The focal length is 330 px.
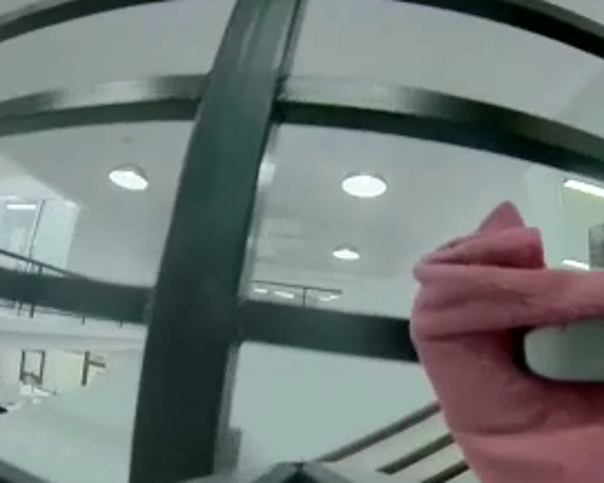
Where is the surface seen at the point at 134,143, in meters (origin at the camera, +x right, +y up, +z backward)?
(-2.311, 1.435, -4.472)

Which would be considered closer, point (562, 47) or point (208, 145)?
point (208, 145)

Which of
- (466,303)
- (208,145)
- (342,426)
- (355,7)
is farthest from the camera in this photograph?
(355,7)

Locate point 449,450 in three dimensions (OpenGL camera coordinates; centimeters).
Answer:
(67.1, -91.4, -124.1)

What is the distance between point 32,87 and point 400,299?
4.651m

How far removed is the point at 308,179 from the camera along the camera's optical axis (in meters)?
5.342

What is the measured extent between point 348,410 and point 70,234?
5186 millimetres

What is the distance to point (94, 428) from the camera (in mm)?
1401

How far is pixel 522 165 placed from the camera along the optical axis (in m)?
2.655

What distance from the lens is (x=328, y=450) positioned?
1301 millimetres

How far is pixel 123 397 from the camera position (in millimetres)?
1448

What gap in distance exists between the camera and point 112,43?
3.194 metres

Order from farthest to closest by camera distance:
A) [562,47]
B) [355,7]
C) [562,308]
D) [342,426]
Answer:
[355,7] > [562,47] > [342,426] > [562,308]

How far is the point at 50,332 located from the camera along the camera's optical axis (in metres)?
3.836

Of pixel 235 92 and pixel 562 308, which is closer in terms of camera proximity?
pixel 562 308

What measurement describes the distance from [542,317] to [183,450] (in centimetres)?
20.9

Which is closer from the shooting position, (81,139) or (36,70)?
(36,70)

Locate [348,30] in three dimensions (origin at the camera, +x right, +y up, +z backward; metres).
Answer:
(0.438, 2.037, -3.052)

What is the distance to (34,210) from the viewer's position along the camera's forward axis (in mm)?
4925

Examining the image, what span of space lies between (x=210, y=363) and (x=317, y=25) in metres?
3.573

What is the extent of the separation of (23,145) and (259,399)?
4.569 m

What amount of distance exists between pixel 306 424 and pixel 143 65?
3999mm

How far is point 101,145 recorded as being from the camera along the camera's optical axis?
4.272m
